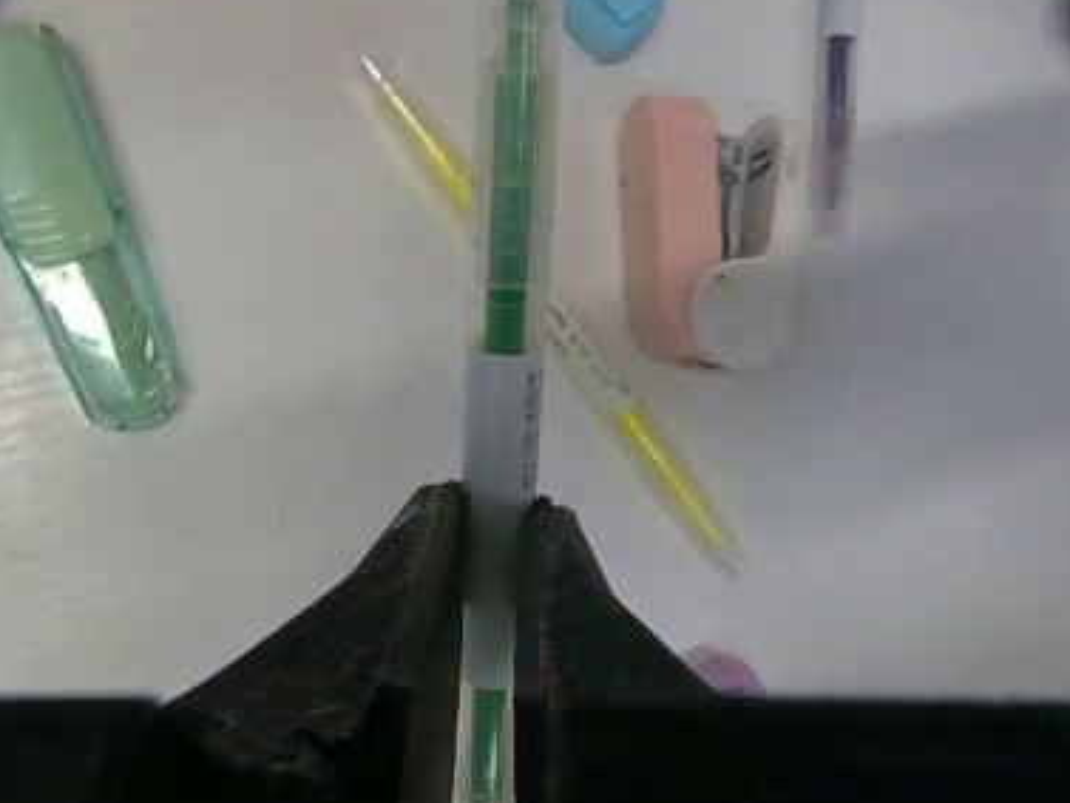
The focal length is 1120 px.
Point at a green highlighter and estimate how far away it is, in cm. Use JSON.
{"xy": [12, 95], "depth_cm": 21.9}
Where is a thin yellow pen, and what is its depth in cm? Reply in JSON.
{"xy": [611, 398], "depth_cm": 27.1}
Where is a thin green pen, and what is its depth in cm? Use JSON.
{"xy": [517, 114], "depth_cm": 13.0}
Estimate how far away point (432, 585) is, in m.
0.107
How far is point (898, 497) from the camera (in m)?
0.302
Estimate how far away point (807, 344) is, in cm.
29.3
